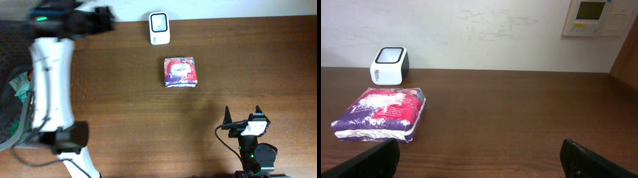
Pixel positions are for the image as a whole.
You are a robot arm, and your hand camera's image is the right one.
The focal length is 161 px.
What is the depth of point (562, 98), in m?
0.46
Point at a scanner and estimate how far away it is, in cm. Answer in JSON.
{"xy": [389, 65], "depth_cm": 47.4}
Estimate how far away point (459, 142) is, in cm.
31.0
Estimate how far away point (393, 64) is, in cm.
47.6
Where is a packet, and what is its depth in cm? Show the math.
Location: (381, 114)
Opposite edges: (343, 113), (420, 115)
Apparent span = sqrt((420 - 343)^2 + (115 - 113)^2) = 77 px
Physical span: about 13.6 cm
Distance from the camera = focal length * physical span / apparent span = 161 * 13.6 / 77 = 28.4 cm
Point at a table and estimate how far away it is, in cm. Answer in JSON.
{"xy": [519, 113], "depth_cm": 39.2}
